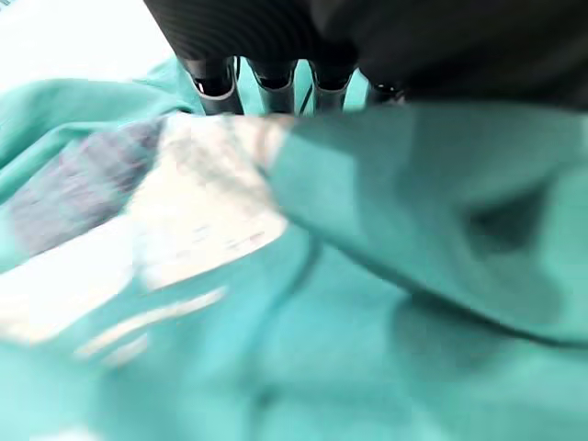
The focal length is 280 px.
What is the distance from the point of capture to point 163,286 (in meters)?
0.12

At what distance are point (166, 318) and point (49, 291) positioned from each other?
0.06 m

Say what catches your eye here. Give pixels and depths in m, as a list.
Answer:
- teal cloth (367,304): 0.107 m

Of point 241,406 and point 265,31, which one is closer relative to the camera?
point 265,31

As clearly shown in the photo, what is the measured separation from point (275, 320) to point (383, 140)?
75mm

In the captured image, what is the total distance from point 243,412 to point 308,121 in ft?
0.34

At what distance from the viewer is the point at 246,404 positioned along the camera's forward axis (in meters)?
0.10

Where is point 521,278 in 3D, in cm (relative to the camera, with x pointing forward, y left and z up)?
(8.1, -6.4, -1.4)

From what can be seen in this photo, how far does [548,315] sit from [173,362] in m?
0.13

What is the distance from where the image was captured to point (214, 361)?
0.352 feet

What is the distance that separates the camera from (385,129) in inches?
2.97

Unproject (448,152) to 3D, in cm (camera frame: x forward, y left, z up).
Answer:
(7.1, -3.8, 1.9)

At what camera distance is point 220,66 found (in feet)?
0.29

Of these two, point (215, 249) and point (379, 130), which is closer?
point (379, 130)

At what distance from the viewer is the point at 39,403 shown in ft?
0.33

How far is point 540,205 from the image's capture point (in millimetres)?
72

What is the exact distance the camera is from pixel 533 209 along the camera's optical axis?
0.241ft

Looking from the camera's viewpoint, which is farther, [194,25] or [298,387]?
[298,387]
